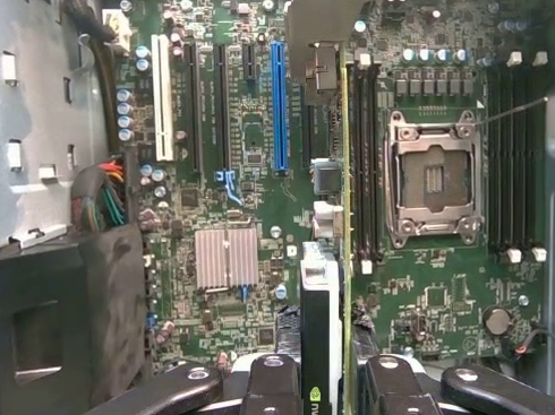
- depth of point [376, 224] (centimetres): 33.1
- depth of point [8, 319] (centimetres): 18.7
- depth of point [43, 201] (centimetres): 22.7
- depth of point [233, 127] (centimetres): 32.4
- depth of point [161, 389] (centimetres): 9.5
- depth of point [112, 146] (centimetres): 31.7
